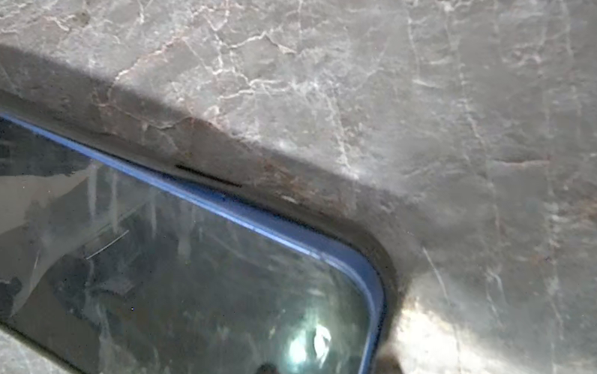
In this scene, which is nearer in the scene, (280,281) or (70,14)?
(280,281)

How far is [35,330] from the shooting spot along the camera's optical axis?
0.561ft

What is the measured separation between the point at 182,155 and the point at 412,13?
74 mm

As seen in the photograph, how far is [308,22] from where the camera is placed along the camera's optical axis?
0.394 feet

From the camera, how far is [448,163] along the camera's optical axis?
0.115 m

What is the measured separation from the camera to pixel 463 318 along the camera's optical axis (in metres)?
0.124

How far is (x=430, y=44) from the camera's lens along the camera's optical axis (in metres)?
0.110

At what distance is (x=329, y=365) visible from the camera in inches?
5.06

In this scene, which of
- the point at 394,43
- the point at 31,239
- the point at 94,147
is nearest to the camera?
the point at 394,43

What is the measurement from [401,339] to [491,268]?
0.095 feet

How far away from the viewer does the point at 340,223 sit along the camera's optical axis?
0.128 meters

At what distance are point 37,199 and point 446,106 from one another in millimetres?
118

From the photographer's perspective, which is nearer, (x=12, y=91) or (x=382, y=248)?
(x=382, y=248)

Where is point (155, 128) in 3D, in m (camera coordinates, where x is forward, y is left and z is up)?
(0.147, 0.040, 0.017)

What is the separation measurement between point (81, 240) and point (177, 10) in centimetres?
6.6

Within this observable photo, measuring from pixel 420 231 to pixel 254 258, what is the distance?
40 millimetres

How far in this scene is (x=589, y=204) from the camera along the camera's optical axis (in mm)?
106

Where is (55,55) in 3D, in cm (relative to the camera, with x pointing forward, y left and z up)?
(15.6, 7.4, 3.9)

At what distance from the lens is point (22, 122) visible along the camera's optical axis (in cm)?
14.6

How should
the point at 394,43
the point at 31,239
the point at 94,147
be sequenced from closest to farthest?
the point at 394,43, the point at 94,147, the point at 31,239

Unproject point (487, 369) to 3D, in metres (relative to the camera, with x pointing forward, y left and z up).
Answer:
(0.125, -0.045, -0.039)

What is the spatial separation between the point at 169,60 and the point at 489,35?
0.084 meters

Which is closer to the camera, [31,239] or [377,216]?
[377,216]
